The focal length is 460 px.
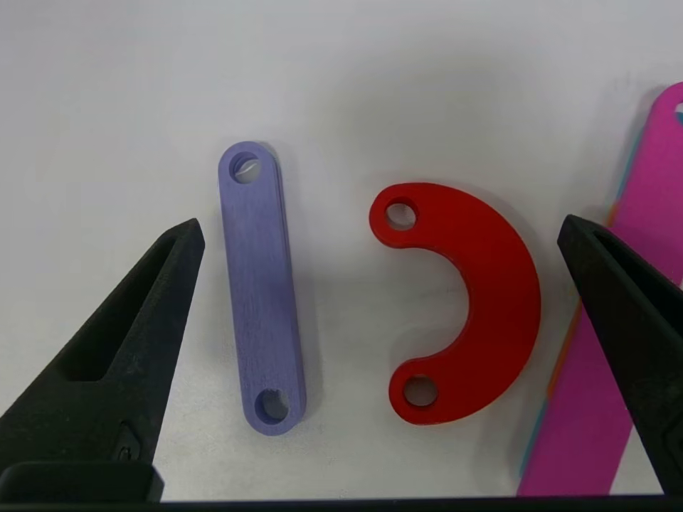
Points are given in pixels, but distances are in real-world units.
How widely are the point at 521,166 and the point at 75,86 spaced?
0.516 feet

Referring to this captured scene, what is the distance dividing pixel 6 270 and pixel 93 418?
0.12 meters

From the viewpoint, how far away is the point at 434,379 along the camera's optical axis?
0.13m

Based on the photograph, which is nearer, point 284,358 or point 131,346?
point 131,346

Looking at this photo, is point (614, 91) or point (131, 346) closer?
point (131, 346)

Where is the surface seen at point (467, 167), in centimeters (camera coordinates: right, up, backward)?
(3.9, 2.7, -14.0)

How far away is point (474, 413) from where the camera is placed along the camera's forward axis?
0.431ft

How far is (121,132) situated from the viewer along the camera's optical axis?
0.527 ft

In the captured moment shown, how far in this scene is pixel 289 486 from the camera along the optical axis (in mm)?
137

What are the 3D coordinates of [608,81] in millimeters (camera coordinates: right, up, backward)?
(81, 53, -136)

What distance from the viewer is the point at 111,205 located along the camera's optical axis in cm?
15.8

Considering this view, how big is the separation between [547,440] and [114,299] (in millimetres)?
111

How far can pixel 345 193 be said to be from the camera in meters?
0.14

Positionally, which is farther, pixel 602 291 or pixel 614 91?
pixel 614 91

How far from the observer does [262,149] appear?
0.469 feet

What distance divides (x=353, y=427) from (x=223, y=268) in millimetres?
64

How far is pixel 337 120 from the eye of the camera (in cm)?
14.8
